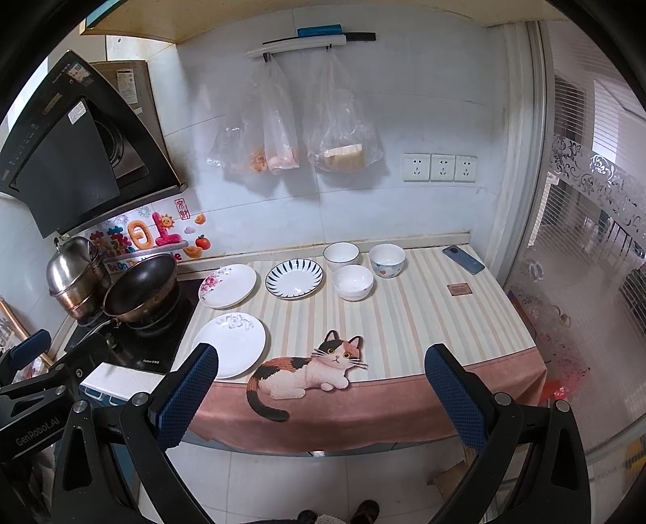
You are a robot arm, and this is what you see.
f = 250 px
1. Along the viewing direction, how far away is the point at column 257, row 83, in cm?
46.4
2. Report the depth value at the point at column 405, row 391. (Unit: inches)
18.3
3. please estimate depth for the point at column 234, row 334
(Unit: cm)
63.0
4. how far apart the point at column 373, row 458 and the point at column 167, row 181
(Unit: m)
1.333
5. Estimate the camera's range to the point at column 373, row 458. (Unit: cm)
90.7
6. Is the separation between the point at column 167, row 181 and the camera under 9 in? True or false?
false
